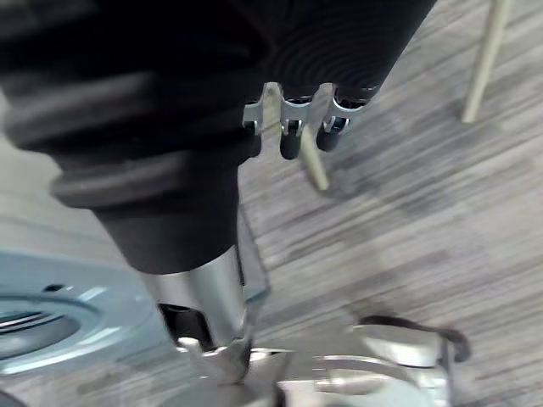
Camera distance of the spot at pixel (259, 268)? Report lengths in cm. Approx. 64.8 cm
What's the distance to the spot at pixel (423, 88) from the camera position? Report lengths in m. Approx. 0.640 m
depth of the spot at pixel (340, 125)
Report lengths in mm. Approx. 166 mm
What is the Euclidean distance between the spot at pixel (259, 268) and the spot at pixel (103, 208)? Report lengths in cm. Approx. 60.5 cm
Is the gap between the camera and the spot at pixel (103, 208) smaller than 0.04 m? No
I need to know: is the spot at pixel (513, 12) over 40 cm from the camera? Yes
